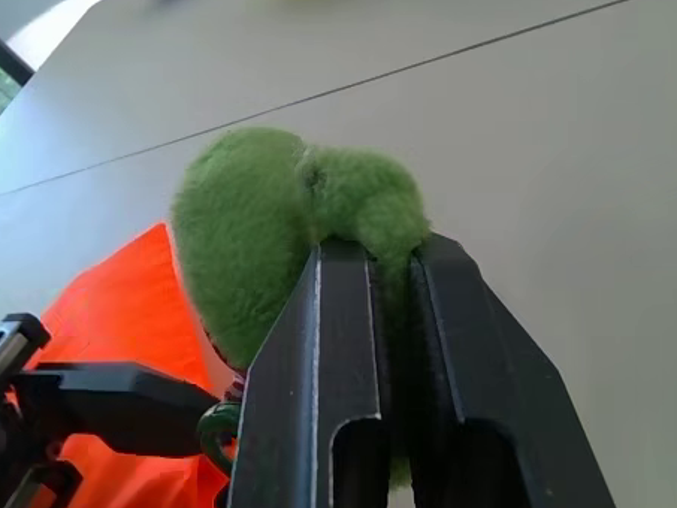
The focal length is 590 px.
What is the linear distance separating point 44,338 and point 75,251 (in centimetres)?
23.1

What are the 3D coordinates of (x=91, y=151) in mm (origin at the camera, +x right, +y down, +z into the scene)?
(-210, -87, 492)

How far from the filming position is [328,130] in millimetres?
310

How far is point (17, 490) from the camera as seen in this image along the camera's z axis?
16.1 cm

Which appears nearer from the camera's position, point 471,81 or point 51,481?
point 51,481

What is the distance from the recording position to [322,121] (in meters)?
0.319

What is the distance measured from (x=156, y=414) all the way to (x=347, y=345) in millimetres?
109

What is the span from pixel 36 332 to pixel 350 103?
0.197m

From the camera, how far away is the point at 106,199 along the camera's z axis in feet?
1.367

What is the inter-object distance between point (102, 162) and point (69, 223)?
0.208 feet

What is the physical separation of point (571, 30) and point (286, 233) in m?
0.211

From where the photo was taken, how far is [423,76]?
29.1cm

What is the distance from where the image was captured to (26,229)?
47.2 cm

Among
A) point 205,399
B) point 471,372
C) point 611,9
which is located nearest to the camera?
point 471,372

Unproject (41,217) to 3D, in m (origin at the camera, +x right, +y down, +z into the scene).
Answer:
(-0.241, -0.030, 0.470)

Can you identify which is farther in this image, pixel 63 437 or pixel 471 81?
pixel 471 81

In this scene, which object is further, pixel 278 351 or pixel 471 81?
pixel 471 81

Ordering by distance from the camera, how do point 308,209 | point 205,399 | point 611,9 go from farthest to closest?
point 611,9 > point 205,399 > point 308,209

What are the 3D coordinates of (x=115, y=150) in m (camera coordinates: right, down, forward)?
(-0.178, -0.083, 0.464)

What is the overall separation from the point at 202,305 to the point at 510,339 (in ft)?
0.172

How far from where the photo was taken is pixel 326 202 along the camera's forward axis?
0.297 feet

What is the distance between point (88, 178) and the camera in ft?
1.516

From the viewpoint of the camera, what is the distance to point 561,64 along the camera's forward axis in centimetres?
24.1
